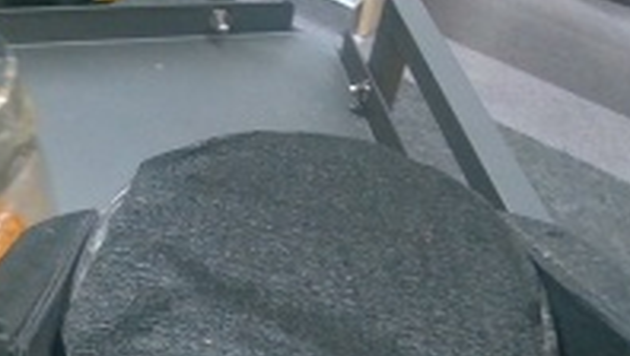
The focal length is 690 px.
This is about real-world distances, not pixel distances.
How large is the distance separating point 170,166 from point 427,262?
34mm

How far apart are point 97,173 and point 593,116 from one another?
5.098 ft

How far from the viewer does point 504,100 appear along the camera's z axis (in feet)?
5.429

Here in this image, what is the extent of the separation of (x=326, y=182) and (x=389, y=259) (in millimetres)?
14

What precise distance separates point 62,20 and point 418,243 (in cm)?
29.4

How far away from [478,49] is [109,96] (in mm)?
1590

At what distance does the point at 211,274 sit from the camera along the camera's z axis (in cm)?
7.7

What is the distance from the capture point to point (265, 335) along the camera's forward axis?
73mm

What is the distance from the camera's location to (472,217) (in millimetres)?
88

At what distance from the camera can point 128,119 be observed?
0.303 meters

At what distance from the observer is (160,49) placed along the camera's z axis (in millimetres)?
339

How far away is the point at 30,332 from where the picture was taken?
67mm

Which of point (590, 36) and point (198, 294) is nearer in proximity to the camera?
point (198, 294)

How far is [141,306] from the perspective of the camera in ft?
0.240

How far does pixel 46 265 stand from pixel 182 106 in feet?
0.788

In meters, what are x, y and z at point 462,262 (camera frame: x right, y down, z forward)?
(0.017, 0.010, 0.083)

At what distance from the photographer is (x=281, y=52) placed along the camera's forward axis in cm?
35.1

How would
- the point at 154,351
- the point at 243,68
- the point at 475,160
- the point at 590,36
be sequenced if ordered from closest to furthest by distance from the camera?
the point at 154,351
the point at 475,160
the point at 243,68
the point at 590,36

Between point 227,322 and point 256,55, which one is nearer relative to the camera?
point 227,322

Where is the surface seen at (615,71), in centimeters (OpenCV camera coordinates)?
(71.7, -25.5, 179.2)

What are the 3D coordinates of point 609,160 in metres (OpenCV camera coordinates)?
(0.610, -0.034, 1.547)

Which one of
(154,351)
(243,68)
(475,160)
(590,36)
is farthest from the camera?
(590,36)
